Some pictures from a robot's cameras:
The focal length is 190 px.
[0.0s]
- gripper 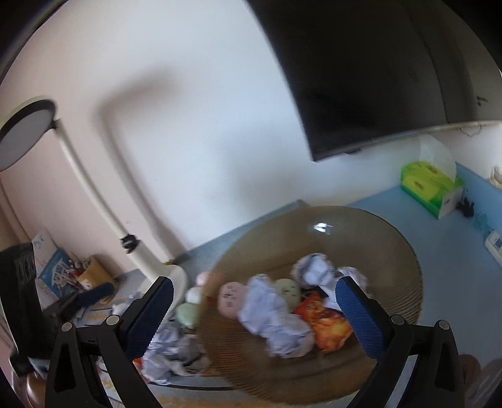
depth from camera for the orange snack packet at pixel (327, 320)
19.4 cm
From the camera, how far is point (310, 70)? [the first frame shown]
16.9 cm
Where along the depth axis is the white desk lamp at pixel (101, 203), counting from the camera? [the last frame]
27.5 cm
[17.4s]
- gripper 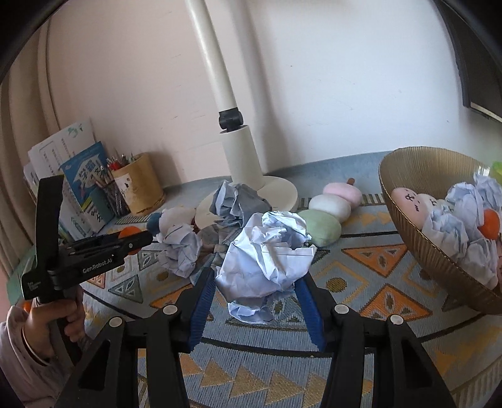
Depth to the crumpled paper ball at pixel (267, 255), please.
10.2 cm
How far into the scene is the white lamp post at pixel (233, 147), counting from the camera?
26.5 cm
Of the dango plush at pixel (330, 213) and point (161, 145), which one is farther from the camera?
point (161, 145)
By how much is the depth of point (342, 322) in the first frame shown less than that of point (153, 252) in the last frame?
8.1 cm
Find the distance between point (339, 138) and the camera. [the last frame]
29.6 cm
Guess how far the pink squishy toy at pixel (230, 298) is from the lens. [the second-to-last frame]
24.1 cm
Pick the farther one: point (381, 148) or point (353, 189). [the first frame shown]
point (353, 189)
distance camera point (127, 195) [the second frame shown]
34.0 cm
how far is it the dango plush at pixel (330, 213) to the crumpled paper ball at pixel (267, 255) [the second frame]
12.9 cm
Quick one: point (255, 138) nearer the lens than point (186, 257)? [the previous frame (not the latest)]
yes
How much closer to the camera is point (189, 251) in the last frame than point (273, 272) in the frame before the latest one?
10.0 cm
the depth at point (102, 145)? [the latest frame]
37.5 cm
